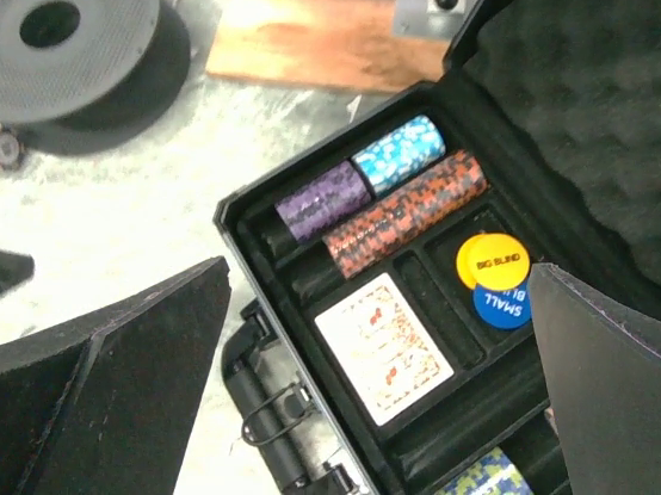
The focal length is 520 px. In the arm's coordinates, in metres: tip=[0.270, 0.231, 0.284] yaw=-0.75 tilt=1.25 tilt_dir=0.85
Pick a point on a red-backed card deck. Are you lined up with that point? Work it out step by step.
Red-backed card deck: at (382, 346)
Spot straight below the gripper: (417, 357)
Error right in the image: about -0.026 m
Error up in the image: about 0.009 m
Image right, in the arm's axes = (cos(yaw), sin(yaw)) = (cos(-0.75), sin(-0.75)) = (0.732, -0.682)
Image up, in the arm's axes = (-sin(yaw), cos(yaw)) = (0.682, 0.732)
Move = error right * image right + error up * image up = -0.026 * (0.732, -0.682) + 0.009 * (0.682, 0.732) = (-0.013, 0.024) m
Goal = tip + move = (0.270, 0.231) + (-0.013, 0.024) = (0.257, 0.255) m
Length of the move = sqrt((-0.013)^2 + 0.024^2) = 0.027 m
Lined up (within 0.02 m)? 0.027 >= 0.02, so no
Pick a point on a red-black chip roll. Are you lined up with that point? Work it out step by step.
Red-black chip roll: at (406, 215)
Spot straight below the gripper: (417, 357)
Error right in the image: about -0.006 m
Error up in the image: about 0.104 m
Image right, in the arm's axes = (cos(yaw), sin(yaw)) = (cos(-0.75), sin(-0.75)) = (0.732, -0.682)
Image up, in the arm's axes = (-sin(yaw), cos(yaw)) = (0.682, 0.732)
Move = error right * image right + error up * image up = -0.006 * (0.732, -0.682) + 0.104 * (0.682, 0.732) = (0.067, 0.080) m
Goal = tip + move = (0.270, 0.231) + (0.067, 0.080) = (0.337, 0.311) m
Length of the move = sqrt(0.067^2 + 0.080^2) = 0.104 m
Lined up (within 0.02 m)? 0.104 >= 0.02, so no
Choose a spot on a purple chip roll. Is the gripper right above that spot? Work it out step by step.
Purple chip roll: at (322, 199)
Spot straight below the gripper: (417, 357)
Error right in the image: about -0.071 m
Error up in the image: about 0.117 m
Image right, in the arm's axes = (cos(yaw), sin(yaw)) = (cos(-0.75), sin(-0.75)) = (0.732, -0.682)
Image up, in the arm's axes = (-sin(yaw), cos(yaw)) = (0.682, 0.732)
Move = error right * image right + error up * image up = -0.071 * (0.732, -0.682) + 0.117 * (0.682, 0.732) = (0.028, 0.134) m
Goal = tip + move = (0.270, 0.231) + (0.028, 0.134) = (0.298, 0.365) m
Length of the move = sqrt(0.028^2 + 0.134^2) = 0.137 m
Lined up (within 0.02 m)? 0.137 >= 0.02, so no
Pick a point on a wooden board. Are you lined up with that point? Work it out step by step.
Wooden board: at (322, 6)
Spot straight below the gripper: (417, 357)
Error right in the image: about -0.090 m
Error up in the image: about 0.336 m
Image right, in the arm's axes = (cos(yaw), sin(yaw)) = (cos(-0.75), sin(-0.75)) = (0.732, -0.682)
Image up, in the arm's axes = (-sin(yaw), cos(yaw)) = (0.682, 0.732)
Move = error right * image right + error up * image up = -0.090 * (0.732, -0.682) + 0.336 * (0.682, 0.732) = (0.163, 0.307) m
Goal = tip + move = (0.270, 0.231) + (0.163, 0.307) = (0.433, 0.538) m
Length of the move = sqrt(0.163^2 + 0.307^2) = 0.348 m
Lined up (within 0.02 m)? 0.348 >= 0.02, so no
